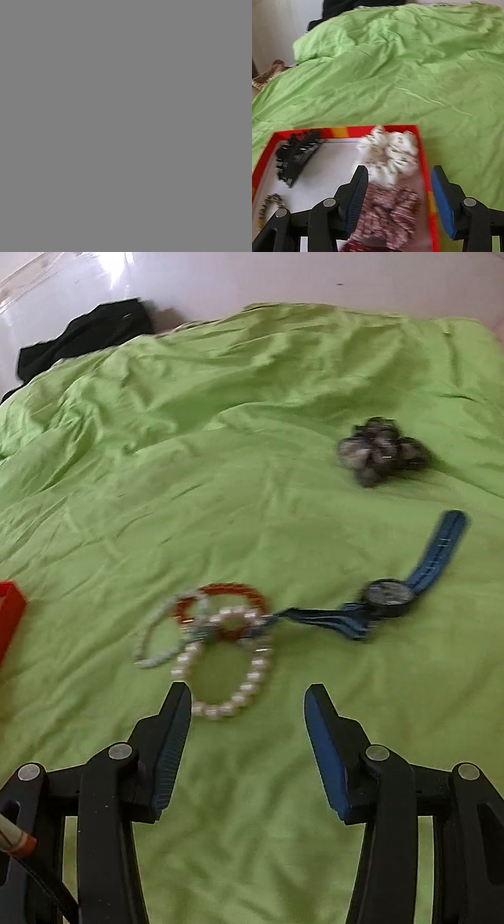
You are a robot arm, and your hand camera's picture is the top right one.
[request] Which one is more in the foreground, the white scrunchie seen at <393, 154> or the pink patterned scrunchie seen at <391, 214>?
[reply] the pink patterned scrunchie
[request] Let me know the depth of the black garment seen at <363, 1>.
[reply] Its depth is about 50.1 cm.
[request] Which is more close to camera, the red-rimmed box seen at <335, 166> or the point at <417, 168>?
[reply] Should be the point at <417, 168>.
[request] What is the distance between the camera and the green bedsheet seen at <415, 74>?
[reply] Looks like 41.8 cm.
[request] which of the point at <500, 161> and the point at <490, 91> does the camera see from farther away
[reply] The point at <490, 91> lies farther out.
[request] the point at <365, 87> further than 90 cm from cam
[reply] No
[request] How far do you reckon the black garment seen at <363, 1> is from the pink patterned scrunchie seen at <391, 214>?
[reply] That's roughly 65.3 cm.
